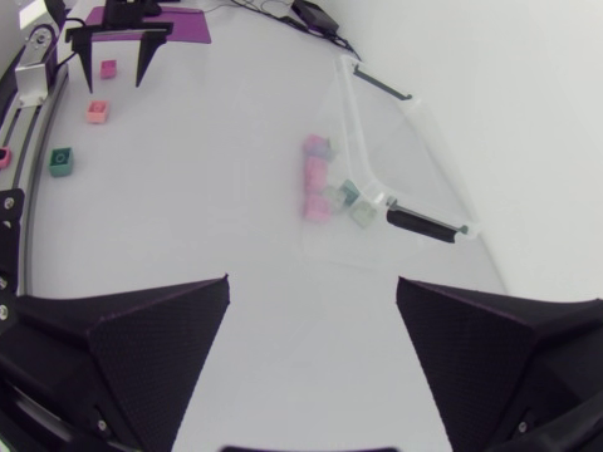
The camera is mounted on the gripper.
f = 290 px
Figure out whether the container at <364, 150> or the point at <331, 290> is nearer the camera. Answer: The container at <364, 150>.
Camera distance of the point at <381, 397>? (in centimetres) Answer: Around 32.3 cm.
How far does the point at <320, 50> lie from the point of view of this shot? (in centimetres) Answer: Around 80.3 cm.
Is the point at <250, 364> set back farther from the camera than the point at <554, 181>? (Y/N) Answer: N.
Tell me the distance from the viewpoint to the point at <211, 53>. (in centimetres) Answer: Around 54.1 cm.
